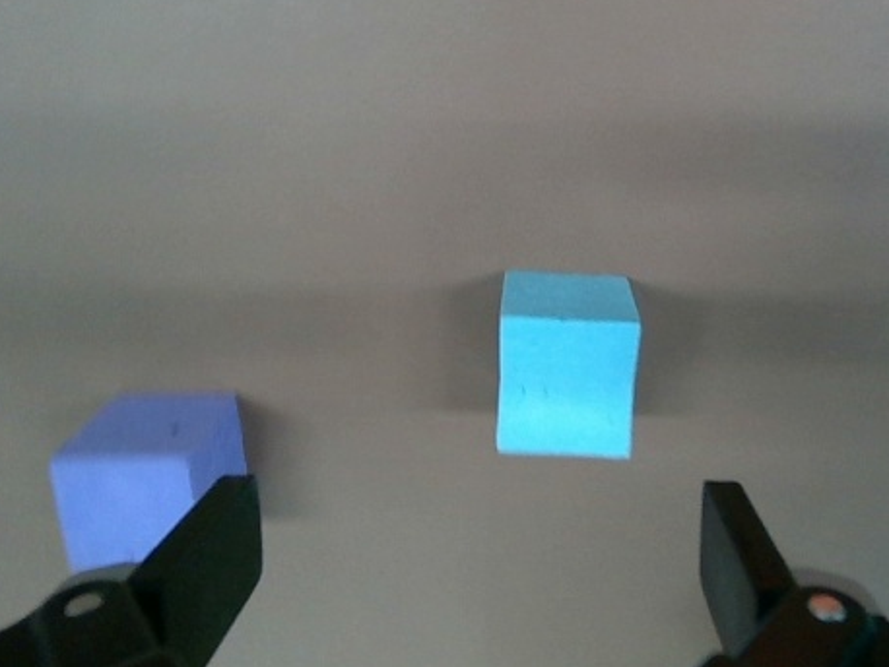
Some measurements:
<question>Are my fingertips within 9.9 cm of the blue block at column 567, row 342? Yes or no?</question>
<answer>No.</answer>
